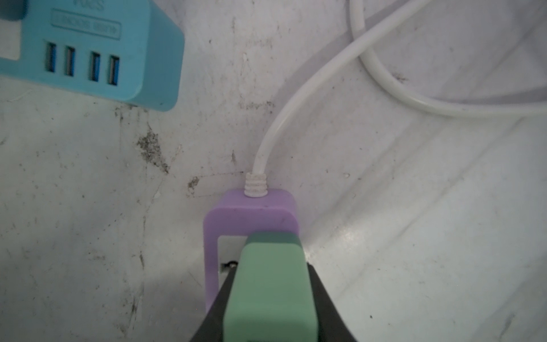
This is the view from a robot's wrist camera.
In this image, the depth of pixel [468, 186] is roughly 12cm.
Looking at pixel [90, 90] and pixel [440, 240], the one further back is pixel [440, 240].
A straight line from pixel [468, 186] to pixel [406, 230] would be 4cm long.
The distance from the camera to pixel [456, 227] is 12cm.
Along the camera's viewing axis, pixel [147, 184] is 13cm out.
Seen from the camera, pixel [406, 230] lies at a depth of 12cm.
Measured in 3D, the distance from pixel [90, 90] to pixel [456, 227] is 22cm.
